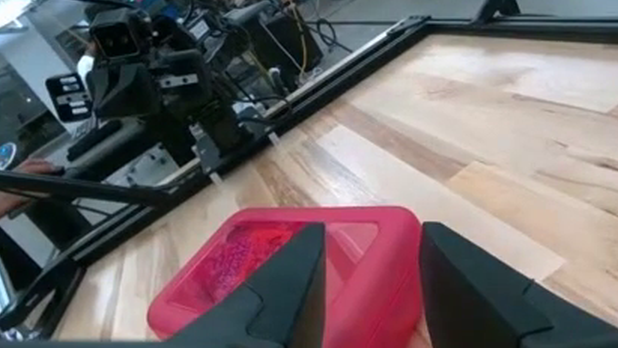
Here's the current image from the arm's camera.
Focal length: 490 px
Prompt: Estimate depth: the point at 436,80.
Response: 596 mm

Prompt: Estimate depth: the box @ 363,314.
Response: 268 mm

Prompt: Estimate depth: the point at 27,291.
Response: 648 mm

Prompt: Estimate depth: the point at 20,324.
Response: 625 mm

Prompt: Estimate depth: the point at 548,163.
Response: 362 mm

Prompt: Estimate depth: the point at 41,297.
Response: 658 mm

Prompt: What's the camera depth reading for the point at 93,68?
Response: 539 mm

